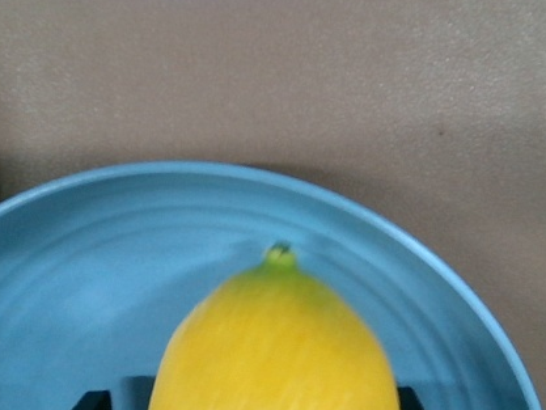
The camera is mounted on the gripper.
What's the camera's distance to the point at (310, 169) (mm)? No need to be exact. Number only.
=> 148
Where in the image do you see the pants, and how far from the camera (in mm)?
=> not in the image
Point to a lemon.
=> (273, 402)
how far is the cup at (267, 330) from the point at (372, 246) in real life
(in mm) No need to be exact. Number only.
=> no cup visible
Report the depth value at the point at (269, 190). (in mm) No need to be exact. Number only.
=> 125
